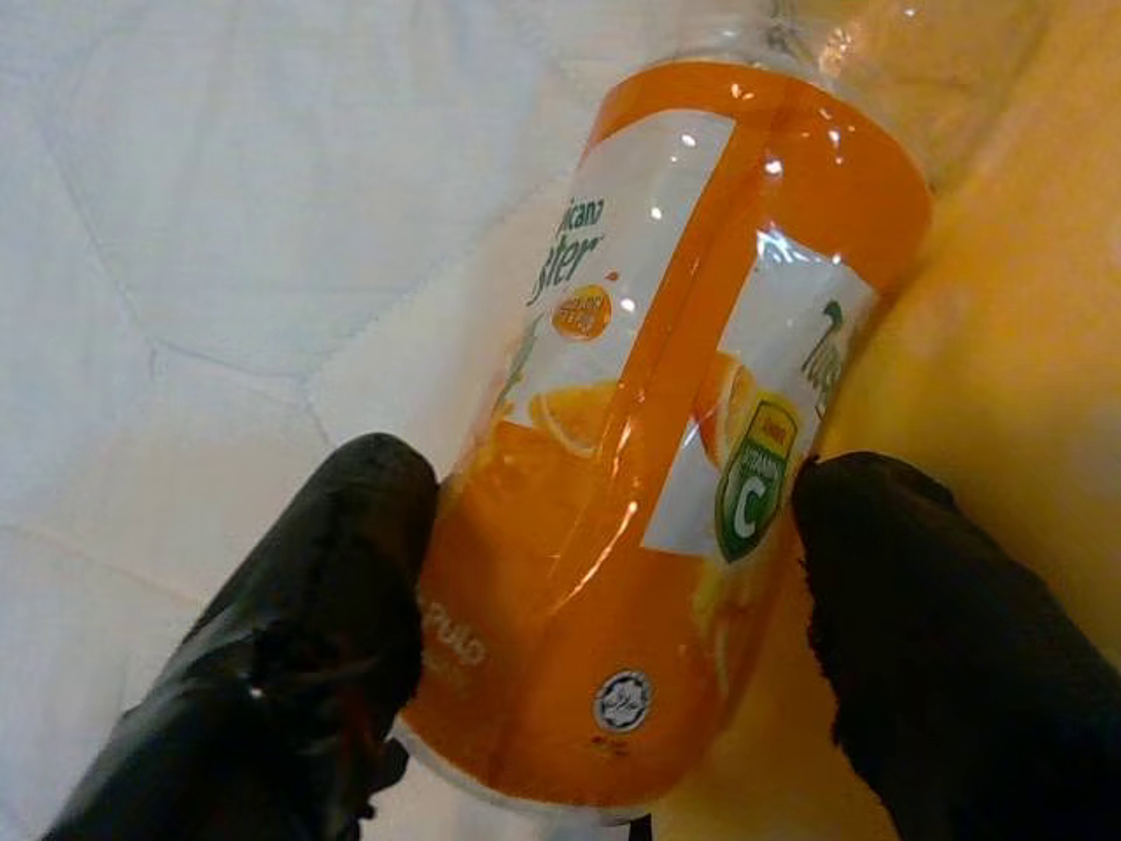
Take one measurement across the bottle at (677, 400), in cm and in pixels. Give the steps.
Real size ~ 4.1 cm
Edge pixels: (520, 337), (806, 452)
Size in the image = sqrt((806 - 520)**2 + (452 - 337)**2) = 308 px
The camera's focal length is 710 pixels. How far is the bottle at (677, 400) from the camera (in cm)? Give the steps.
Distance = focal length * real size / size in the image = 710 * 4.1 / 308 = 9.5 cm
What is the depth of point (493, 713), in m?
0.083
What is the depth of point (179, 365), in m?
0.148
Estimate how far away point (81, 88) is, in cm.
17.2
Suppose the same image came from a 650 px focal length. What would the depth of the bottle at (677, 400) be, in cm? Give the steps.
Distance = focal length * real size / size in the image = 650 * 4.1 / 308 = 8.7 cm
